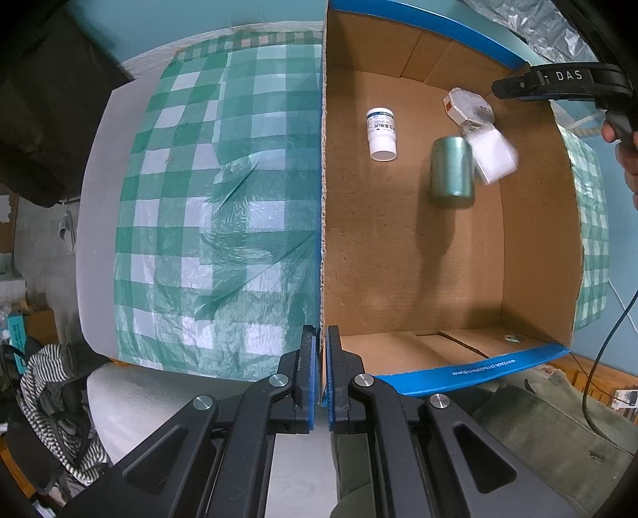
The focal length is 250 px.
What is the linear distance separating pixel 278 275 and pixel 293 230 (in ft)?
0.140

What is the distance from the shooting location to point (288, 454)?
55.9 centimetres

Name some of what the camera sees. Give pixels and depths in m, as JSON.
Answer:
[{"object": "green can", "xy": [452, 171], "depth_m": 0.187}, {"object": "white bottle", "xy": [381, 134], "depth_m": 0.193}, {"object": "flat white eight-sided pack", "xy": [469, 107], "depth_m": 0.200}]

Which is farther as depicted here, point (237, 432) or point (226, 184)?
point (226, 184)

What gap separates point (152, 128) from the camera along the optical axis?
0.208 metres

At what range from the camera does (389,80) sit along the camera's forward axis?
0.216 meters

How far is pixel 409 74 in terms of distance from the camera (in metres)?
0.208

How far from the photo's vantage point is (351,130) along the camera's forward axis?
216 millimetres

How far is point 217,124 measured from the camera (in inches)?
8.39

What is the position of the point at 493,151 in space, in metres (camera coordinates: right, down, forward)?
(0.184, -0.122, 0.184)

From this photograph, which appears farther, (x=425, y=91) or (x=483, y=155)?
(x=425, y=91)

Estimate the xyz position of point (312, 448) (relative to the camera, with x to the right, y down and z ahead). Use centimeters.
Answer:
(-1.6, 51.5, 56.4)

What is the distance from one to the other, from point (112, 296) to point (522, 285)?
46.2 centimetres

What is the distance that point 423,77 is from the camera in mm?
206

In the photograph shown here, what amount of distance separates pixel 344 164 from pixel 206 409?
0.720 ft

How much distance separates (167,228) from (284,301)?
0.142m

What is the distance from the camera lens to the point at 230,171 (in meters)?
0.215
